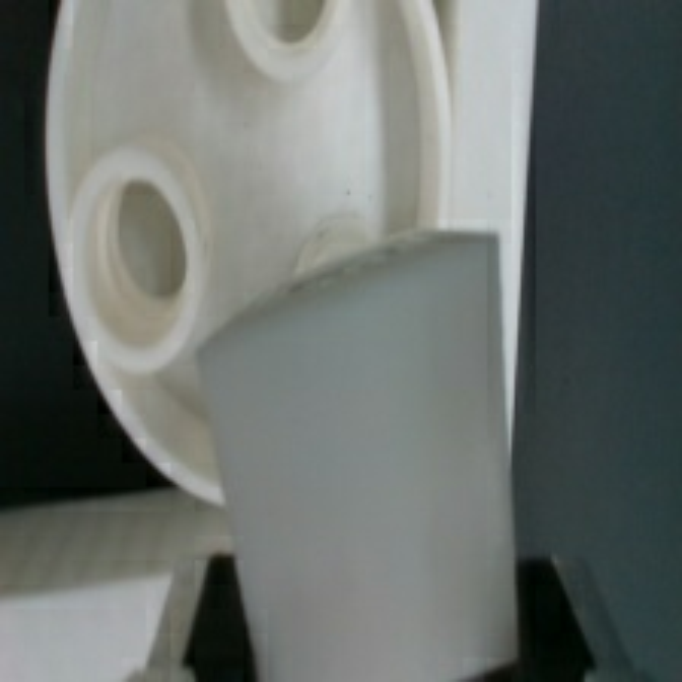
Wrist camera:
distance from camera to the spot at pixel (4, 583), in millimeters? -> 139 mm
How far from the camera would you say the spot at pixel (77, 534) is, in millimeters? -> 151 mm
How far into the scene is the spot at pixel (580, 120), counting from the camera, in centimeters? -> 16.1 cm
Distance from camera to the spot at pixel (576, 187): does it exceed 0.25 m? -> no
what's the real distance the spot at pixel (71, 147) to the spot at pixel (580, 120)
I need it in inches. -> 6.0 in
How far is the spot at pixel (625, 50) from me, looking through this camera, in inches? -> 6.2 in
